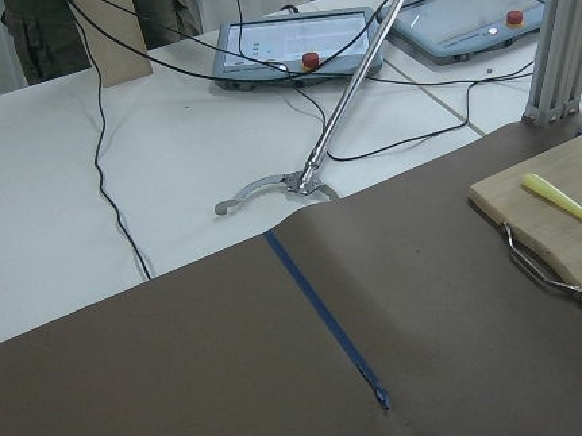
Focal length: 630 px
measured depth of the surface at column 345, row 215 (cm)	69
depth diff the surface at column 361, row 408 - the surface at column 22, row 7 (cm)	-89
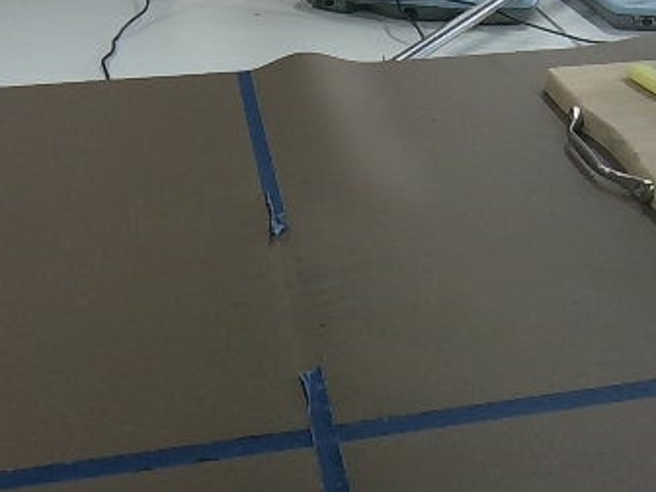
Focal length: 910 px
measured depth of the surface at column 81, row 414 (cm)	38
